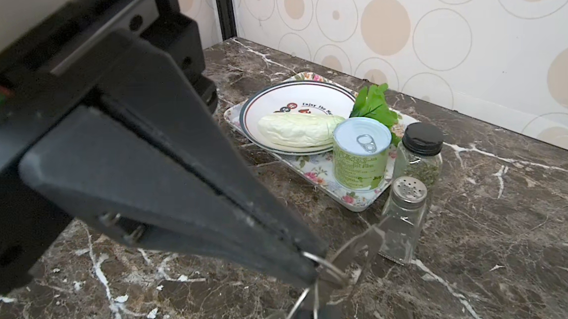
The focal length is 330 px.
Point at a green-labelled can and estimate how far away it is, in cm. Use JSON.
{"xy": [361, 135], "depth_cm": 43.1}
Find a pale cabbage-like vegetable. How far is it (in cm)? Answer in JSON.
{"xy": [295, 129], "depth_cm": 47.4}
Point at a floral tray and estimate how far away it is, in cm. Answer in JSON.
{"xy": [315, 166], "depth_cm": 47.4}
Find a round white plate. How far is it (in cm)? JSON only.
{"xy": [292, 96], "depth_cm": 60.0}
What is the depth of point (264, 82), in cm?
67.6
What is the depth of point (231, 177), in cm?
9.5
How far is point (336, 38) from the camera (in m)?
0.724
